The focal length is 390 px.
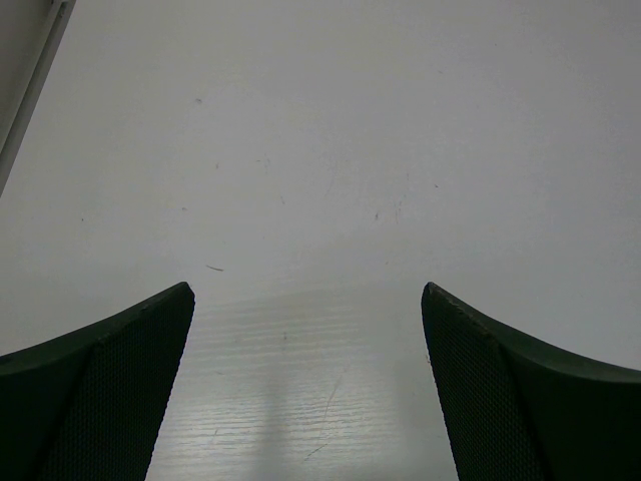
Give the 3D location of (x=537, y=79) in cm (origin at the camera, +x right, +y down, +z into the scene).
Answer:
(18.4, -14.0, 33.0)

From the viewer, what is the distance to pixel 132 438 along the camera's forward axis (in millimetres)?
101

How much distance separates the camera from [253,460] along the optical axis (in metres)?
0.204

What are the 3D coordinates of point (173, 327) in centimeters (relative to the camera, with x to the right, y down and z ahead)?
(-4.8, 2.7, 12.8)

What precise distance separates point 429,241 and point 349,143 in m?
0.104

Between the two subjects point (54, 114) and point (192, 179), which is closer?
point (192, 179)

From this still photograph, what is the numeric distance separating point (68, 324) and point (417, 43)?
36.6cm

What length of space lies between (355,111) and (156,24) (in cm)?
25.3

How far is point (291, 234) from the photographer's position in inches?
10.73

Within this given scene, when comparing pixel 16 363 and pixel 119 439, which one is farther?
pixel 119 439

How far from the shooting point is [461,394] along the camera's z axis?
0.105 meters

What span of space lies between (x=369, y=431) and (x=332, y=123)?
230mm

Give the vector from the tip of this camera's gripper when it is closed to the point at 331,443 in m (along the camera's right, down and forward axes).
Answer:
(0.012, 0.088, 0.057)

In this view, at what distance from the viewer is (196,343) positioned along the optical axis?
238mm

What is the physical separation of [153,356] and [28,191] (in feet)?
0.920

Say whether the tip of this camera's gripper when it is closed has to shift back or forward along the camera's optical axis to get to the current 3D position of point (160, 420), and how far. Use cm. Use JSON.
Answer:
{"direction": "back", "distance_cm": 3.1}

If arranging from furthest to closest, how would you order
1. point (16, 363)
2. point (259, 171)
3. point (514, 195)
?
point (259, 171) > point (514, 195) > point (16, 363)

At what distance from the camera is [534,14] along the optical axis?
374 millimetres

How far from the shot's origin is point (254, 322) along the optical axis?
243 mm

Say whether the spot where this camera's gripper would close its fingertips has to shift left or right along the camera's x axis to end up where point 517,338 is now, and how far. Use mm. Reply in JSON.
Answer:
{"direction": "right", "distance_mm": 52}

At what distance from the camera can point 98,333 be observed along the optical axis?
0.094 m

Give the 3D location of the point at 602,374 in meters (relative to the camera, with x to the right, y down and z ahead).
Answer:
(0.047, 0.022, 0.065)

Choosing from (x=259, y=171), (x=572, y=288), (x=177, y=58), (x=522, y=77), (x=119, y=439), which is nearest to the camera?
(x=119, y=439)

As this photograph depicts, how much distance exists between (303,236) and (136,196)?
0.447 ft

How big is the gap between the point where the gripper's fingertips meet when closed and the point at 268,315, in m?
0.102

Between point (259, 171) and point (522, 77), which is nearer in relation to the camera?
point (259, 171)

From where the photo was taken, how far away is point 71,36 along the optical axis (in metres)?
0.417
